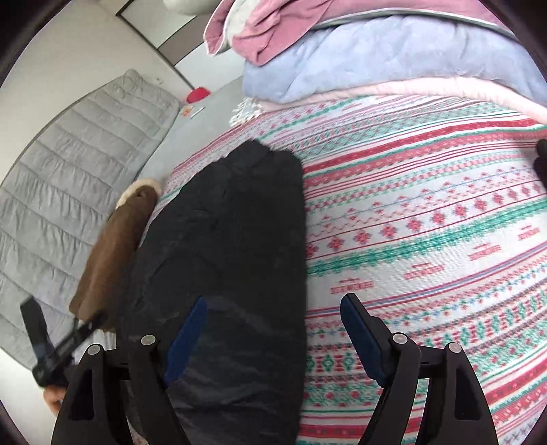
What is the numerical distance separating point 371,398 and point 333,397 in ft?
0.113

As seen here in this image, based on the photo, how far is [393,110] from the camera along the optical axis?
0.841 feet

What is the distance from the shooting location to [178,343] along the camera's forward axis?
0.073m

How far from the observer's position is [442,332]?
0.121m

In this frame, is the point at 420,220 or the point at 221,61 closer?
the point at 420,220

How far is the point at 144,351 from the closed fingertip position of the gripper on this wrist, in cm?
8.5

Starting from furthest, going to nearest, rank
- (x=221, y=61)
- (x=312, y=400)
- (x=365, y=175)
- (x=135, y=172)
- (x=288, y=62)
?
(x=221, y=61), (x=135, y=172), (x=288, y=62), (x=365, y=175), (x=312, y=400)

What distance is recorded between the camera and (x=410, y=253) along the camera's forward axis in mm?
170

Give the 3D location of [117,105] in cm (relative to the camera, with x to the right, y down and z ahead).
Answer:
(-93.0, -79.6, 80.7)

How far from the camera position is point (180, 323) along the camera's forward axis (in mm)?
83

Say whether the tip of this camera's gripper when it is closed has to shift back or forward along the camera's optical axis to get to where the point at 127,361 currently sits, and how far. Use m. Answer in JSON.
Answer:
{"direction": "back", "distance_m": 0.072}

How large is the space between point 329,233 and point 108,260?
51.3 cm

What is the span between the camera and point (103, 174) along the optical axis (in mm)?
696

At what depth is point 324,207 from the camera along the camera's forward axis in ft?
0.808

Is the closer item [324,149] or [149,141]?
[324,149]

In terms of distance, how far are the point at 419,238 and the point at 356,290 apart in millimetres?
82

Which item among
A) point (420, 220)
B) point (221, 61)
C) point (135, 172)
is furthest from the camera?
point (221, 61)

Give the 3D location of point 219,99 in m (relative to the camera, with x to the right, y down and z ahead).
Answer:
(-0.271, -0.703, 0.868)

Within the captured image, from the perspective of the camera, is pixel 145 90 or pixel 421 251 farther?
pixel 145 90

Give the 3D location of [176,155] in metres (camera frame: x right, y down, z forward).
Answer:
(-0.380, -0.328, 0.719)

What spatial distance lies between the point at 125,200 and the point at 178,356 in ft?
1.937

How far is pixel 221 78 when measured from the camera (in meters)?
1.634

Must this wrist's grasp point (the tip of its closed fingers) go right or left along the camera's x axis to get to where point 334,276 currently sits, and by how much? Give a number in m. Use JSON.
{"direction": "right", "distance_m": 0.059}

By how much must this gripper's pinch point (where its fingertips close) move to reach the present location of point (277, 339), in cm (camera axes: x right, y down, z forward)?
(0.3, 5.3, 4.6)

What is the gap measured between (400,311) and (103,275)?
1.918ft

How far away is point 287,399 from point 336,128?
373 mm

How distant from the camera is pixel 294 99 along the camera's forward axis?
352mm
